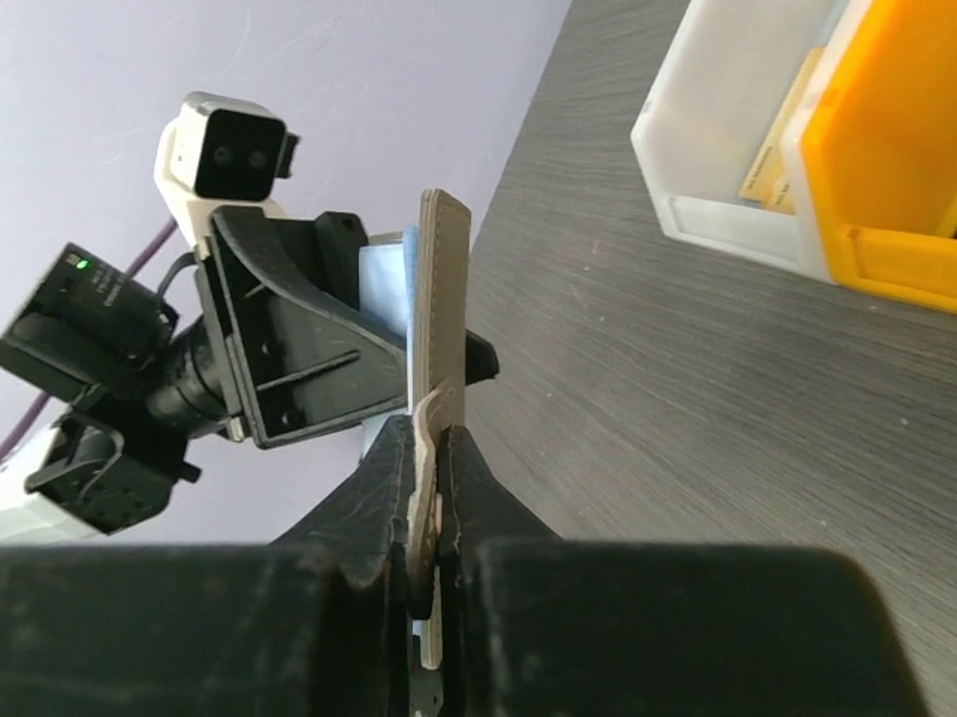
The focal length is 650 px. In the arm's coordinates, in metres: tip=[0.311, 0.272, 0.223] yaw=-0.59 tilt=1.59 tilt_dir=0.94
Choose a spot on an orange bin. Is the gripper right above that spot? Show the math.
Orange bin: pixel (948, 63)
Where the gripper would land: (947, 604)
Offset right in the image ≈ 0.111 m
Offset up in the image ≈ 0.152 m
Image right, in the arm's axes = (cos(yaw), sin(yaw)) = (cos(-0.59), sin(-0.59)) = (0.831, -0.556)
Image up, in the arm's axes = (-sin(yaw), cos(yaw)) = (0.556, 0.831)
Move = offset right × image right + offset up × image up = 0.111 × (0.831, -0.556) + 0.152 × (0.556, 0.831) = (0.177, 0.065) m
Goal = tip + move = (0.311, 0.272) + (0.177, 0.065) = (0.488, 0.337) m
Length of the move = √(0.177² + 0.065²) = 0.189 m
Lined up (within 0.02 m)? 0.189 ≥ 0.02, so no
